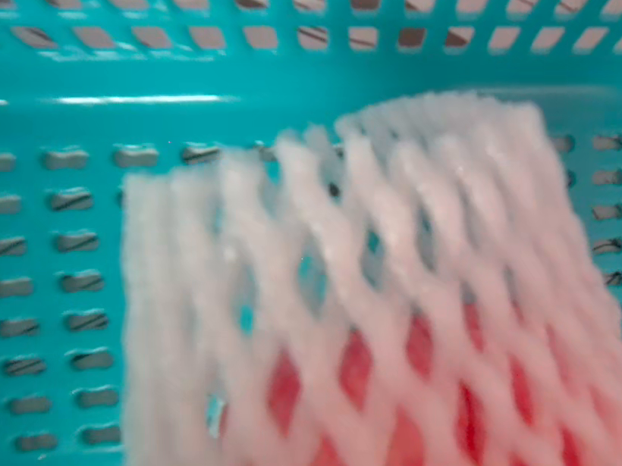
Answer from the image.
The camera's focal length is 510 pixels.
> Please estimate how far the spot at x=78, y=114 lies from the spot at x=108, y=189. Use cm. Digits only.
1.6
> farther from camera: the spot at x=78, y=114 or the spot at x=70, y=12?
spot at x=78, y=114
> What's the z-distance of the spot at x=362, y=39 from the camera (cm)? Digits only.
11.6
